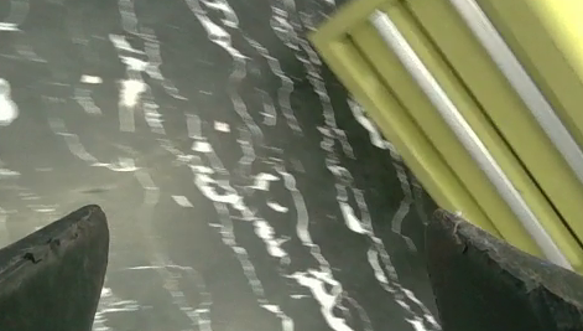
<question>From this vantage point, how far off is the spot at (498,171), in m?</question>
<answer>0.387 m.</answer>
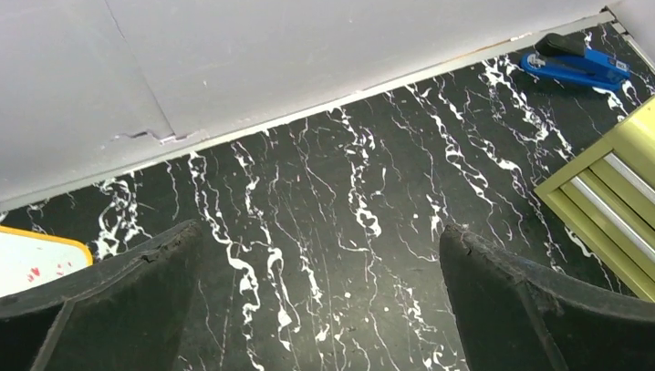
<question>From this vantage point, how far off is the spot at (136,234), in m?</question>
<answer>0.499 m.</answer>
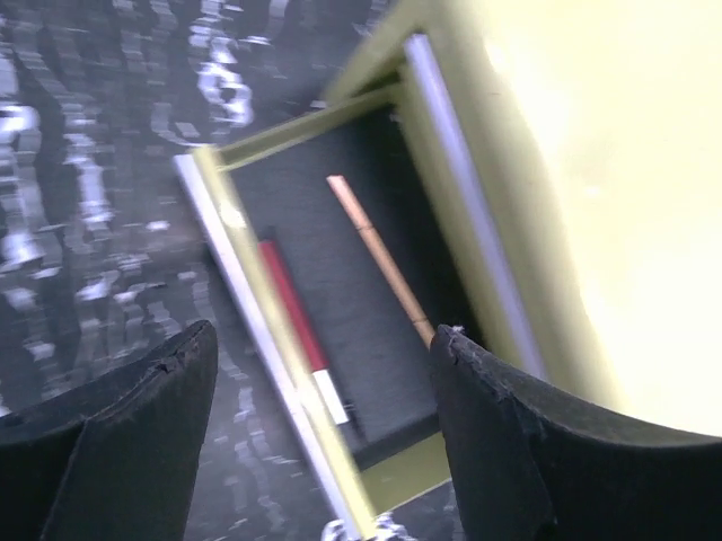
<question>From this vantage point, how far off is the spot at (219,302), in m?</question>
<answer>0.317 m.</answer>
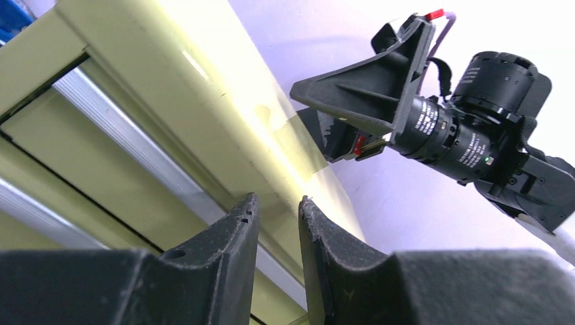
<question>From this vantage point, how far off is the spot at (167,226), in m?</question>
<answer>0.166 m.</answer>
